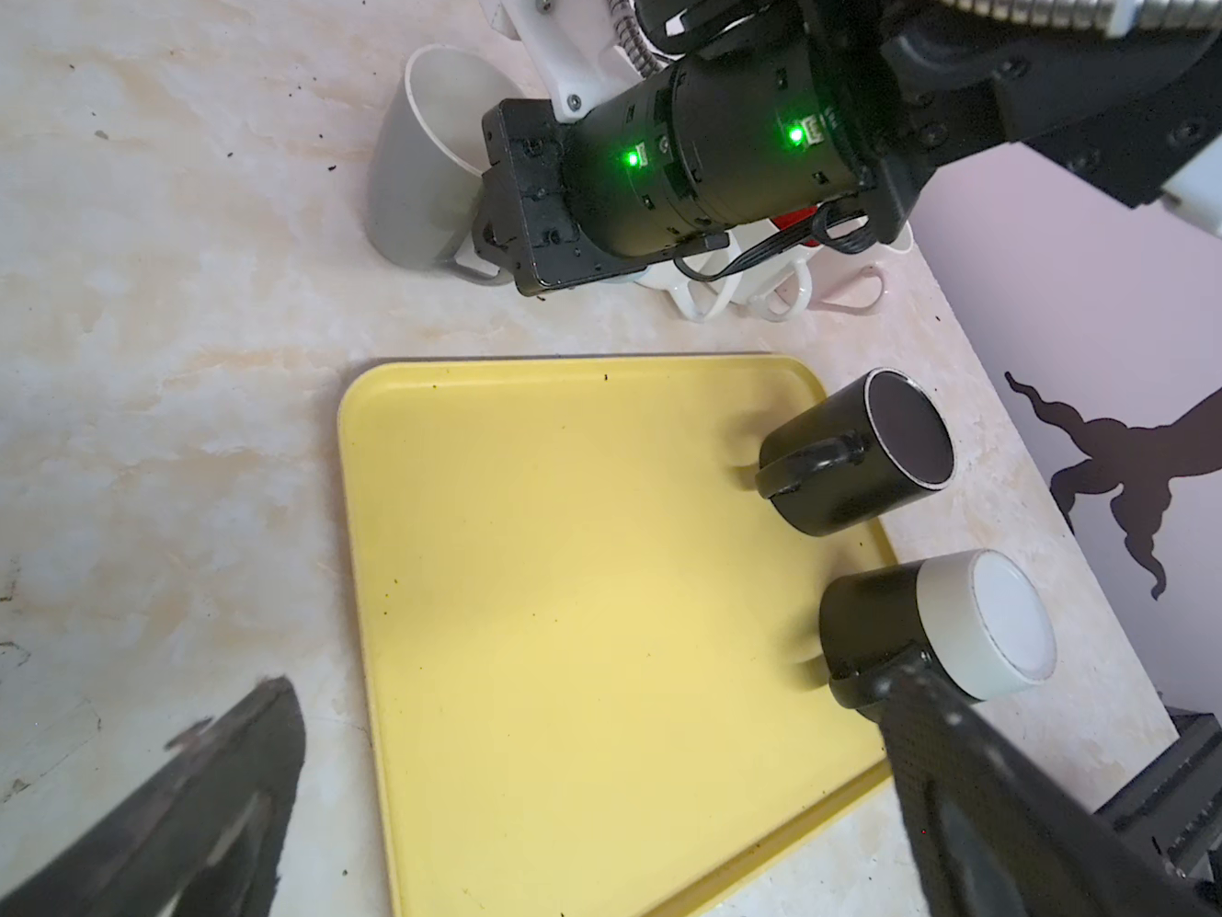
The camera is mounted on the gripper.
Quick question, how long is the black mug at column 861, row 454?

119 millimeters

